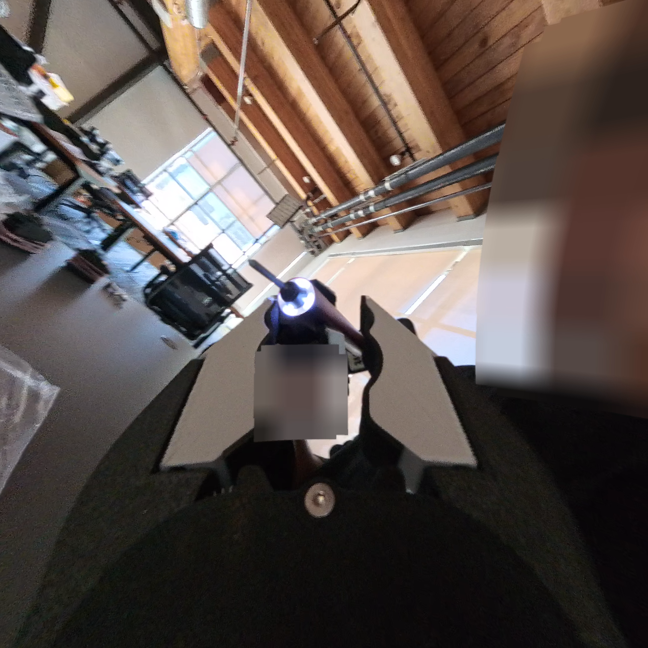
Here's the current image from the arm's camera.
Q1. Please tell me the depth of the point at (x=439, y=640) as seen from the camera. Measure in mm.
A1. It's roughly 37 millimetres from the lens.

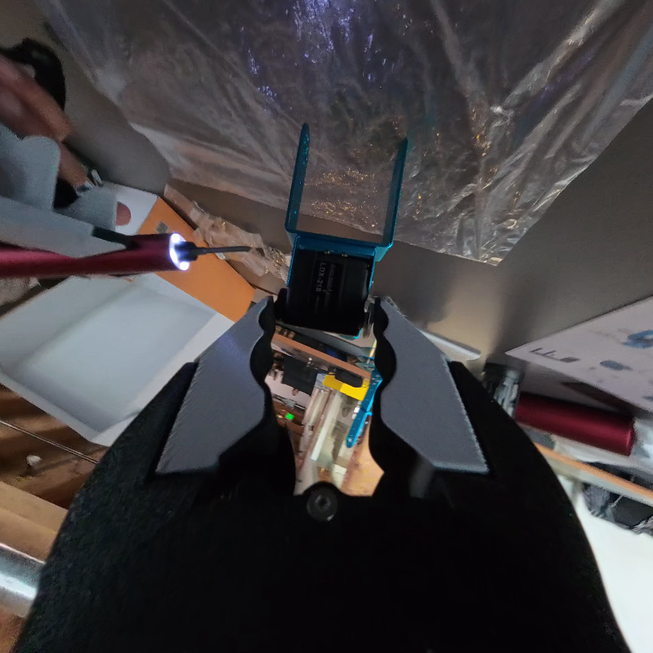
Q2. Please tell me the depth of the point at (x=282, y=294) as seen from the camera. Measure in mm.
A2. It's roughly 146 millimetres from the lens.

